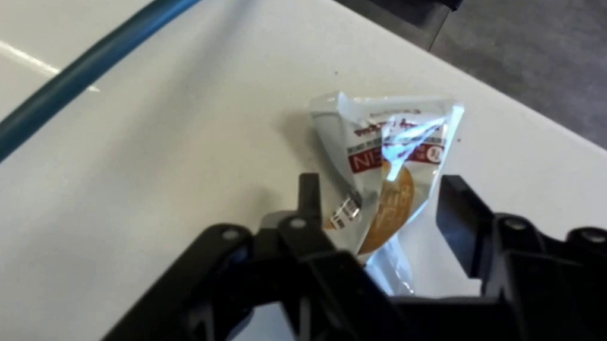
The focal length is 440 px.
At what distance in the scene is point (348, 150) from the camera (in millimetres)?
168

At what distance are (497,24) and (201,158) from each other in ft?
3.47

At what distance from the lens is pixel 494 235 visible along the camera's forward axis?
0.399 ft

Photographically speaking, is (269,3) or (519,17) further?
(519,17)

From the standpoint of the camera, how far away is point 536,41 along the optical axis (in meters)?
1.05

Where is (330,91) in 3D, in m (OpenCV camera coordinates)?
(0.011, -0.034, 0.185)

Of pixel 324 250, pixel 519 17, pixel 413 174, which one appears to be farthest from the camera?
pixel 519 17

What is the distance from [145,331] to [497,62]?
3.694 ft

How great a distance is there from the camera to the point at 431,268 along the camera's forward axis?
7.95 inches

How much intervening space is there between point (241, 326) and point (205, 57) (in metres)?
0.11

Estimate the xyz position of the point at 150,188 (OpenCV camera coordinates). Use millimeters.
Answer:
(-65, 8, 184)

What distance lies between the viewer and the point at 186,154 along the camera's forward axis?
183mm

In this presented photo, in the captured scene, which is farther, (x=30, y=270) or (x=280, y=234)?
(x=30, y=270)

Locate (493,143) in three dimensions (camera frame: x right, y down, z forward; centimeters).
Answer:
(8.5, -1.2, 19.5)

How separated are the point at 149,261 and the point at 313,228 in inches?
3.89

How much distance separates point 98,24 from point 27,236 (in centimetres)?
9.3

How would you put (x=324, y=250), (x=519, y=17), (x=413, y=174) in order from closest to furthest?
(x=324, y=250), (x=413, y=174), (x=519, y=17)

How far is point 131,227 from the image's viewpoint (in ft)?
0.61

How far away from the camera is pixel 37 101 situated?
0.393ft

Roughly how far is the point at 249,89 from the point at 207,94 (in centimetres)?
1.7

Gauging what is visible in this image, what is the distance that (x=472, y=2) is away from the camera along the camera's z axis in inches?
40.63

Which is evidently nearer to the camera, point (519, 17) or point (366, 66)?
point (366, 66)

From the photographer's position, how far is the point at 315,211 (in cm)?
13.5
